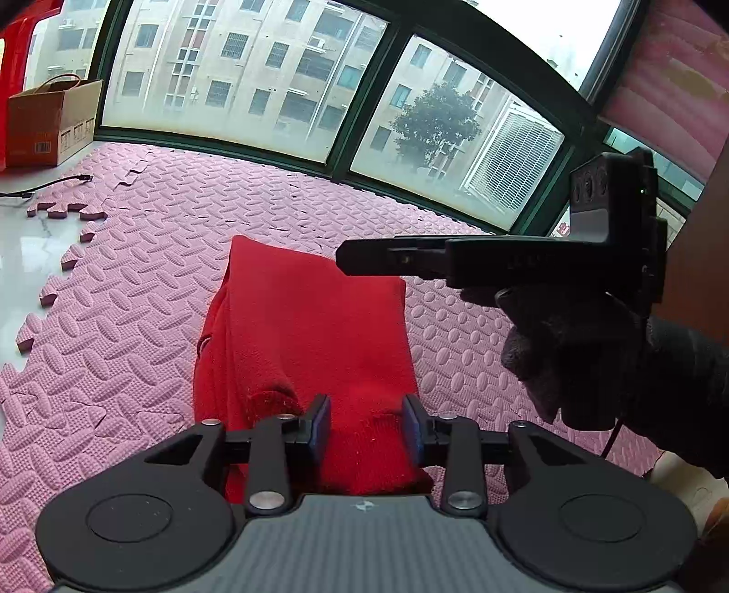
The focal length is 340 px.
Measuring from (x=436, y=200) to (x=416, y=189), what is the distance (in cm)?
7.3

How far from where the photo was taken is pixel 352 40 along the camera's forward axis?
53.2cm

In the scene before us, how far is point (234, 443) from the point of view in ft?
0.301

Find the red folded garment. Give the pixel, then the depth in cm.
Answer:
(305, 347), 17.6 cm

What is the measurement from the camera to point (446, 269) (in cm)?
13.1

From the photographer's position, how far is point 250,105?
0.588 meters

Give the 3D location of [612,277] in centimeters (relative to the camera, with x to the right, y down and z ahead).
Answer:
(12.5, -2.3, 13.9)

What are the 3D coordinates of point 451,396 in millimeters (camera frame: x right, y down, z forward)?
(81, 71, 314)

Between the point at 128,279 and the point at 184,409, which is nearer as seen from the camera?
the point at 184,409

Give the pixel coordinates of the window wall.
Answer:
[319,91]

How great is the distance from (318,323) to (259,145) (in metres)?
0.646

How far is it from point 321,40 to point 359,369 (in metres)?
0.705

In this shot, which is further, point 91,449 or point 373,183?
point 373,183

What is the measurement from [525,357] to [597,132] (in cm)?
98.5

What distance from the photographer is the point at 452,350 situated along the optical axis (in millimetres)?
376

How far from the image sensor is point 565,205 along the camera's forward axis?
34.91 inches

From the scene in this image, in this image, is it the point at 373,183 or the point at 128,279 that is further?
the point at 373,183

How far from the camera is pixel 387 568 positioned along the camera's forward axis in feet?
0.143

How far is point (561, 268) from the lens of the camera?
13.3 centimetres
